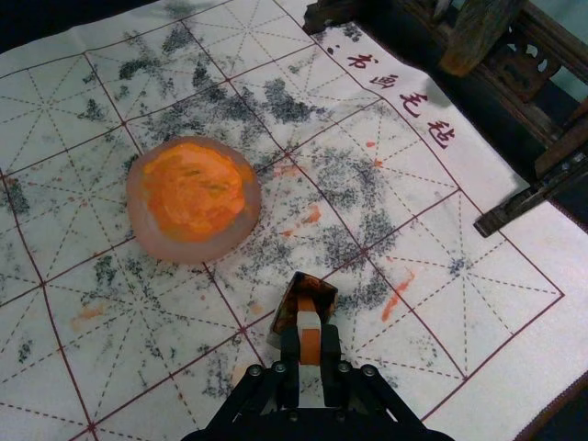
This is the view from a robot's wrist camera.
Q1. In this image, which is closer: the spot at [515, 271] or the spot at [362, 28]?
A1. the spot at [515, 271]

Q2. Depth reading at the orange-ended block located at [310, 349]?
A2. approximately 14.8 cm

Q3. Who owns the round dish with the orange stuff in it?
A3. I can't tell from the photo who owns the round dish.

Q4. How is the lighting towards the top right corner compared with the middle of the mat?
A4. Darker in the top right corner.

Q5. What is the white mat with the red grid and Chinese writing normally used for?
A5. It is normally laid under paper or written on when practising calligraphy or painting.

